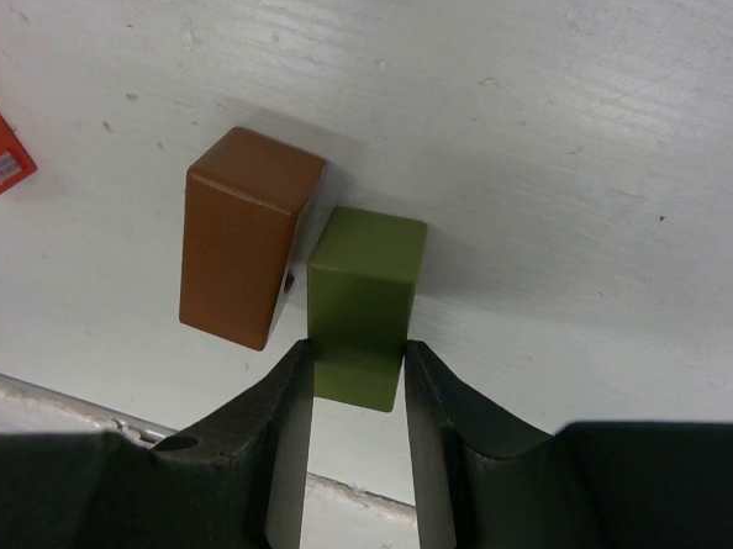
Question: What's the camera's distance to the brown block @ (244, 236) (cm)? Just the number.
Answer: 13.0

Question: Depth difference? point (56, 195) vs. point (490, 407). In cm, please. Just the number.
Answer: 8.4

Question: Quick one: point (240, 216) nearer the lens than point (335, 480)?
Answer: Yep.

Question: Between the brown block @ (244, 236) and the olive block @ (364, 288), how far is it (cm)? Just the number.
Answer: 3.5

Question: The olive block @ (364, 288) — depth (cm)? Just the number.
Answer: 12.9

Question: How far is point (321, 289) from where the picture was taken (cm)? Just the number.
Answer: 13.2

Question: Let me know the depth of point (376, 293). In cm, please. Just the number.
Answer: 12.9

